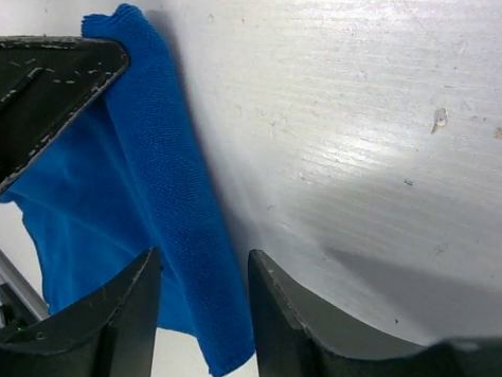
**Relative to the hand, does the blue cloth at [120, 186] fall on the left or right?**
left

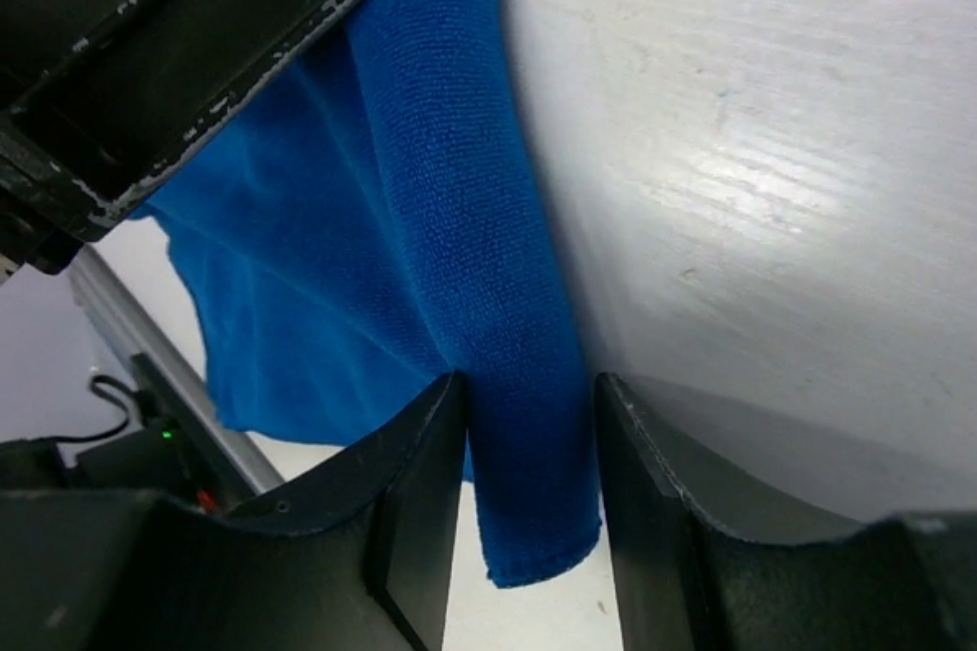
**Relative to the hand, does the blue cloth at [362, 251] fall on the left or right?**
left

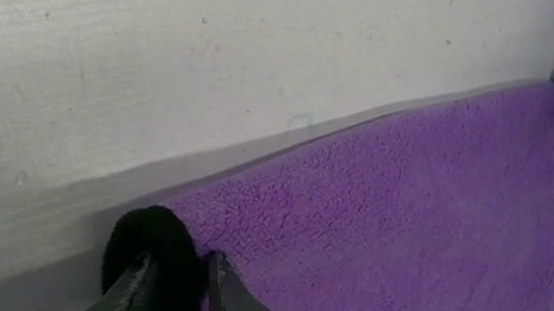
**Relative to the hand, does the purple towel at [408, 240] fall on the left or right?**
right

